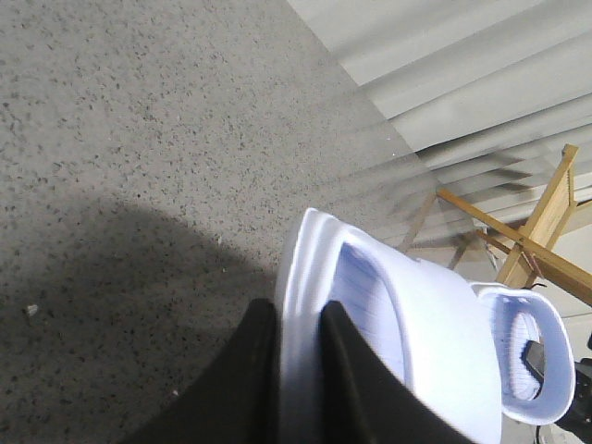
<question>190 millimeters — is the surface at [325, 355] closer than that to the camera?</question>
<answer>yes</answer>
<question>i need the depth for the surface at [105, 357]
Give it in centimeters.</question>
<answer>Its depth is about 18.8 centimeters.</answer>
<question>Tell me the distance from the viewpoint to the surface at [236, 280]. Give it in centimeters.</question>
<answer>It's about 28.0 centimeters away.</answer>
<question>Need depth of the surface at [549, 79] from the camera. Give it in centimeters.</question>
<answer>I'd estimate 73.2 centimeters.</answer>
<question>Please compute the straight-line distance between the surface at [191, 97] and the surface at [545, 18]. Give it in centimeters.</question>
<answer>Somewhere around 52.0 centimeters.</answer>
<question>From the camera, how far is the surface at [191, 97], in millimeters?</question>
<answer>291 millimeters.</answer>
